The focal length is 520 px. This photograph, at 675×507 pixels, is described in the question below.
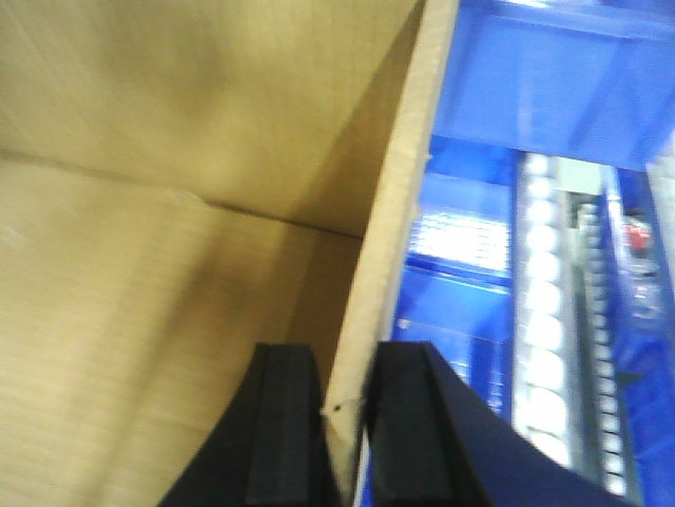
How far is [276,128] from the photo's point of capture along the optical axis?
0.287 meters

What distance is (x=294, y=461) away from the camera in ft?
0.247

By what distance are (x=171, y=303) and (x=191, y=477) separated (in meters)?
0.254

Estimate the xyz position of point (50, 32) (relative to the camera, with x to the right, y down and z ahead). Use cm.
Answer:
(-14.8, -10.4, 27.1)

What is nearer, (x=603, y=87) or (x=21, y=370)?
(x=21, y=370)

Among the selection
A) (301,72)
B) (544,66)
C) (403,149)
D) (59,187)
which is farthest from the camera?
(544,66)

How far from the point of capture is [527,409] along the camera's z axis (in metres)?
0.397

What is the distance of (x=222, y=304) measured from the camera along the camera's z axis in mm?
314

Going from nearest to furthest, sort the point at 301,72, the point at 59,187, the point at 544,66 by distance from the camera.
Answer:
the point at 301,72 → the point at 59,187 → the point at 544,66

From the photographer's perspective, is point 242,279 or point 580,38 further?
point 580,38

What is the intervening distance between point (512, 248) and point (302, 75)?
1.080 feet

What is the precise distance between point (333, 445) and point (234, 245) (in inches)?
9.95

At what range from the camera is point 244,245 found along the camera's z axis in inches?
13.39

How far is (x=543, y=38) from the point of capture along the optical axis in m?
0.474

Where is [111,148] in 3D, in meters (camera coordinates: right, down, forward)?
(-0.143, -0.055, 0.334)

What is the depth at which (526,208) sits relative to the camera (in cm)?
53.9

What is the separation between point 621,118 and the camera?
52.1 centimetres

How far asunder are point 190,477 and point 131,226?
0.981ft

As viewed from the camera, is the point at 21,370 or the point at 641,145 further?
the point at 641,145

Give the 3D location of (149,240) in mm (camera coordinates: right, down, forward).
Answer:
(-122, 3, 340)

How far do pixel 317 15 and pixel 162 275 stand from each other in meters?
0.182

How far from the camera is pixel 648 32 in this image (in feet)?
1.461

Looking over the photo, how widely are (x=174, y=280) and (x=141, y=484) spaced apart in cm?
11.3
